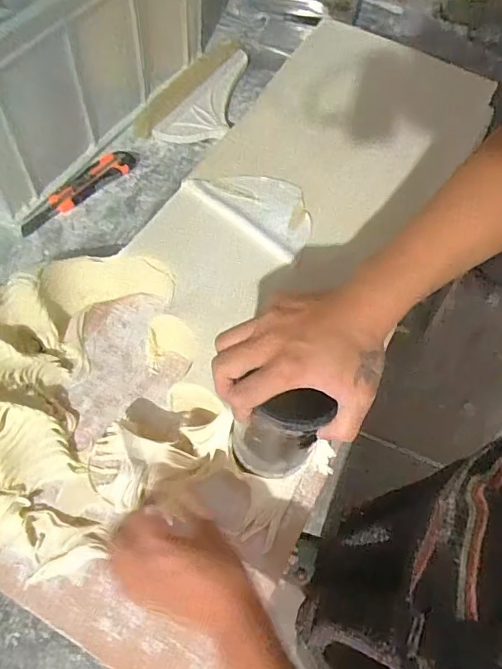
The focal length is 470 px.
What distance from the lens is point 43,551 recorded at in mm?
455

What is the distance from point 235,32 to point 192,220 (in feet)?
1.91

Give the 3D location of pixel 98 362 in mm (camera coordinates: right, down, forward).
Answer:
(-181, 34, 563)

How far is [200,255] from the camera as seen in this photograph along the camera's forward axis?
22.14 inches

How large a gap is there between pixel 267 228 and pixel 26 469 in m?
0.38

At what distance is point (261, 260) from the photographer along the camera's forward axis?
0.56m

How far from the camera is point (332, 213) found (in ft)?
2.04

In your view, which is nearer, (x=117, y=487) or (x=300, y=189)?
(x=117, y=487)

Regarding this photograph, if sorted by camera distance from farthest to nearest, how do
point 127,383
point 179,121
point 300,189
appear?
point 179,121 → point 300,189 → point 127,383

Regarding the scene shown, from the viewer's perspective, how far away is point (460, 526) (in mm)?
415

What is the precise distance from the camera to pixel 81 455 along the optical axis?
50.4 centimetres

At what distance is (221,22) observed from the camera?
0.97 meters

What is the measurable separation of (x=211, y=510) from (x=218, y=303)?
22.3 centimetres

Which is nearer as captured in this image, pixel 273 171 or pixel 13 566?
pixel 13 566

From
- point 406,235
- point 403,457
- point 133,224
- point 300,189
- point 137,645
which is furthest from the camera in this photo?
point 403,457

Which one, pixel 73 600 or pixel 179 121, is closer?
pixel 73 600

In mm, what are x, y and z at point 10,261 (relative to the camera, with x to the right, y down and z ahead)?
(-330, -101, 651)

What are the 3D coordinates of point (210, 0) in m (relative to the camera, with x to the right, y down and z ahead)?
(-0.081, -0.671, 0.953)

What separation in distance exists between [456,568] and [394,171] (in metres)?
0.49

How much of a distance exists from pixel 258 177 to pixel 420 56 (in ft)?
1.26

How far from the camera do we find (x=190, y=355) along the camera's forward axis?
0.56 metres

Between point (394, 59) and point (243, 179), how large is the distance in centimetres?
35.7

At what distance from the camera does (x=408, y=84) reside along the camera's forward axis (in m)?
0.75
